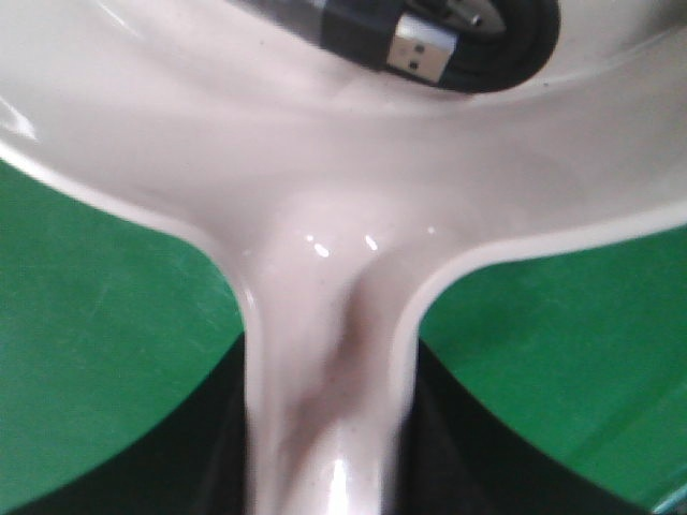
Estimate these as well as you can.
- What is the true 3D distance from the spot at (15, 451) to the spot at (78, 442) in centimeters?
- The distance from the spot at (15, 451) to the spot at (78, 442) is 4.5 centimeters.
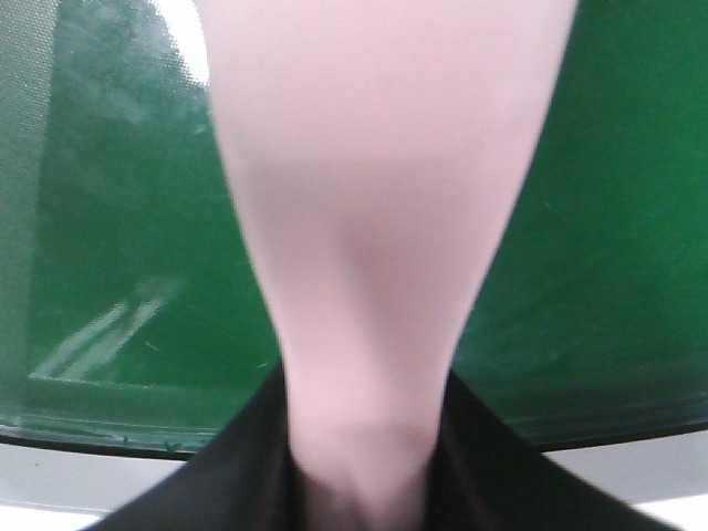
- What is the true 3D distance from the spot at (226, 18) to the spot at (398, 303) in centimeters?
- The distance from the spot at (226, 18) to the spot at (398, 303) is 5.6 centimeters.
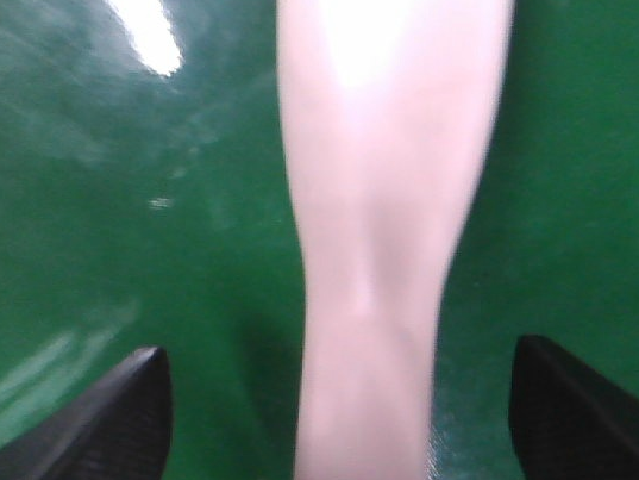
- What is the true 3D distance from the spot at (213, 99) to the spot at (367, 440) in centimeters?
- The distance from the spot at (213, 99) to the spot at (367, 440) is 9.6 centimeters.
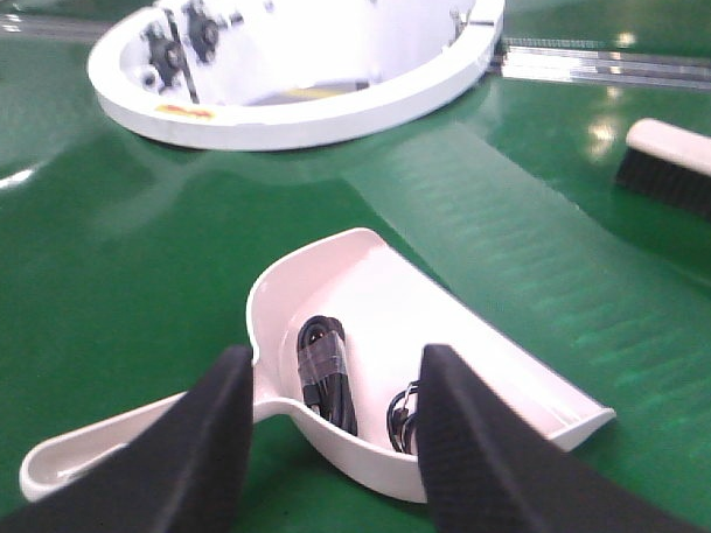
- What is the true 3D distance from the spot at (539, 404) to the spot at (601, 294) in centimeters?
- The distance from the spot at (539, 404) to the spot at (601, 294) is 11.6 centimeters.
